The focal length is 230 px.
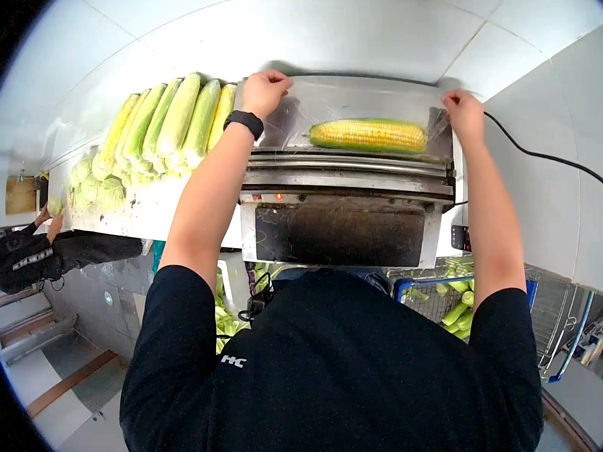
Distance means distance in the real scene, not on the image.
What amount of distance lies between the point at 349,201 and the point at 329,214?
5.4cm

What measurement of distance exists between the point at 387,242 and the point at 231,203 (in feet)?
1.137

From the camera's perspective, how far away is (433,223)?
0.474 m

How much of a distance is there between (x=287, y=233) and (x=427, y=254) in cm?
33.6

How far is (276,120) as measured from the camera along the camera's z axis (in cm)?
47.7

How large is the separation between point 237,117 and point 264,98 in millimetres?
55

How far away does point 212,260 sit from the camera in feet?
0.974

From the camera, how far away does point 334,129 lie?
392mm

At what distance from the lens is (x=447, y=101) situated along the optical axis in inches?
13.18

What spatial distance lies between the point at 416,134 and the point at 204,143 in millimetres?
432

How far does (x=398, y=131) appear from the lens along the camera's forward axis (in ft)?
1.203

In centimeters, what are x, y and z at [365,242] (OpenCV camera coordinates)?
(14.3, 3.8, 50.3)

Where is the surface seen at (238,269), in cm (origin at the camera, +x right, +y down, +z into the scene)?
(-38.7, 26.2, 135.4)

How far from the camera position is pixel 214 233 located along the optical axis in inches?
11.76

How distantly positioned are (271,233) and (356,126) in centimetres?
29.4

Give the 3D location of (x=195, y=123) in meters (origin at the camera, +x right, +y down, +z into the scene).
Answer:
(-0.232, -0.216, 0.424)

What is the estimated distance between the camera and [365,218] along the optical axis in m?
0.496

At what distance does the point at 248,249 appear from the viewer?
0.552 meters
